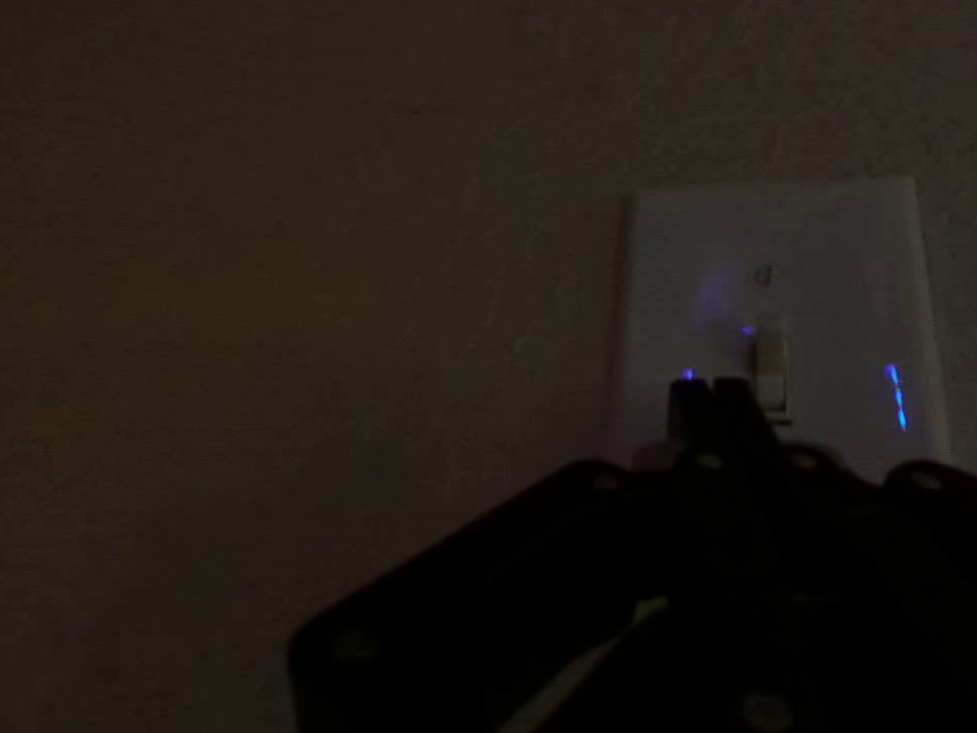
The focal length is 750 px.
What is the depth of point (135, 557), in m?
0.213
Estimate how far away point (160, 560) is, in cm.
21.1
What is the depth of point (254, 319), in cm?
24.0
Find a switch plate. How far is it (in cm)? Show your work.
Pixel: (799, 250)
Edge pixels: (618, 340), (933, 327)
Apparent size = √((933 − 618)² + (340 − 327)²) = 315 px
Physical size ≈ 8.1 cm
Depth = focal length × physical size / apparent size = 750 × 8.1 / 315 = 19.3 cm
